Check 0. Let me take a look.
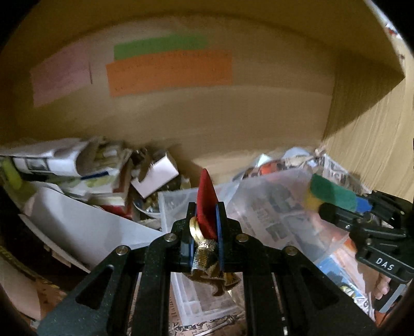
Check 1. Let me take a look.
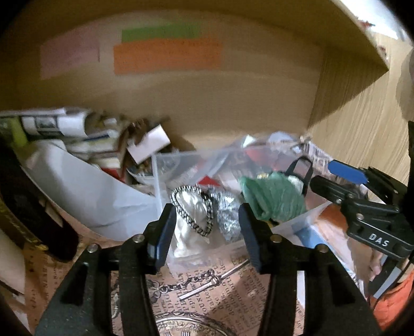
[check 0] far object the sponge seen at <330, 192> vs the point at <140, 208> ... the point at <140, 208>
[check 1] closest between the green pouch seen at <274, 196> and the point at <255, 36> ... the green pouch seen at <274, 196>
